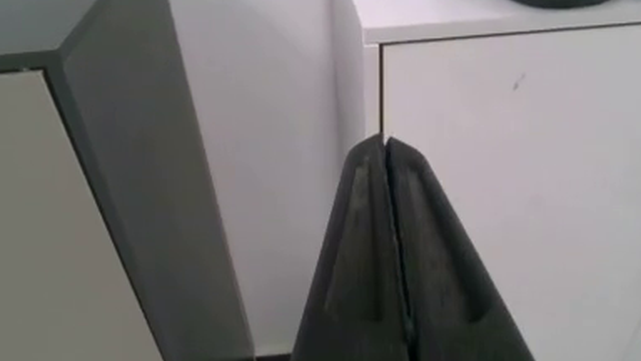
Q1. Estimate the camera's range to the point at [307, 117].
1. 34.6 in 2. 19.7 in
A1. 1. 34.6 in

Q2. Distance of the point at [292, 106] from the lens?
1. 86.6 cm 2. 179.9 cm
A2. 1. 86.6 cm

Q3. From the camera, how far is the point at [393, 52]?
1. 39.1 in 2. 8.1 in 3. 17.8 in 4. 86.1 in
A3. 3. 17.8 in

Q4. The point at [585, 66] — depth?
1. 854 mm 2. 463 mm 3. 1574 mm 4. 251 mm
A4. 2. 463 mm

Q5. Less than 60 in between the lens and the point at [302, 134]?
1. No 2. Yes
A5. 2. Yes

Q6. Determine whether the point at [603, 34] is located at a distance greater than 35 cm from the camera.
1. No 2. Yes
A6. 2. Yes

